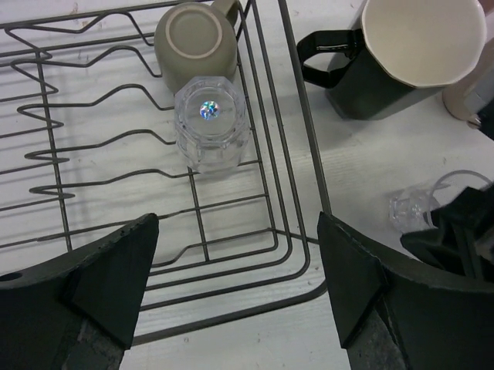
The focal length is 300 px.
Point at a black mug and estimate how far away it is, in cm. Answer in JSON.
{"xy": [405, 49], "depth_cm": 20.6}
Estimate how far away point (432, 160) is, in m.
0.30
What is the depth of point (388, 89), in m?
0.20
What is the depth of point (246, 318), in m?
0.27
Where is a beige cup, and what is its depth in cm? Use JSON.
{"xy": [194, 35], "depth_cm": 21.2}
